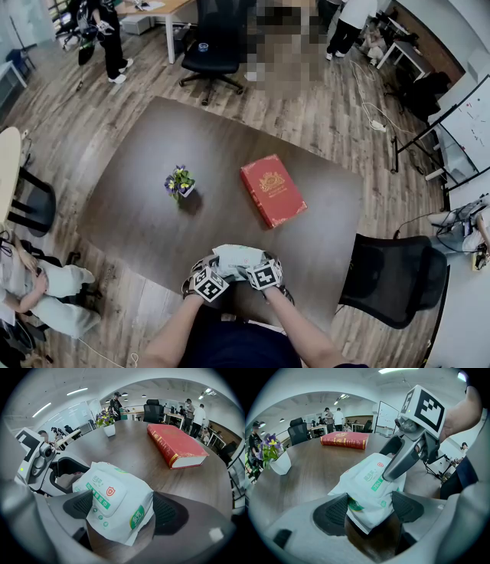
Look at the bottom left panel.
Can you see whether the surface at column 141, row 497 or the surface at column 120, row 421 is farther from the camera?
Answer: surface at column 120, row 421
What's the range from the camera to the surface at column 132, row 482? In cm, please. Number only.
Answer: 10.4
For this image, determine the depth of the white plastic wet wipes pack at pixel column 114, row 502. In cm, please. Number only.
Answer: 8.5
Distance of the surface at column 104, row 500 from the lens? In cm, please. Number only.
Answer: 9.0
distance from camera to the surface at column 142, row 447? In cm, please. Number only.
Answer: 22.9
What is the distance between the camera and the surface at column 153, row 480? In cm, please. Number only.
Answer: 13.5
Estimate how far from the lens the surface at column 131, row 418 is. In cm, please. Number only.
Answer: 269.1
How far from the surface at column 104, row 500 is the white plastic wet wipes pack at pixel column 114, row 502? In cm, please. Number only.
Answer: 2.0
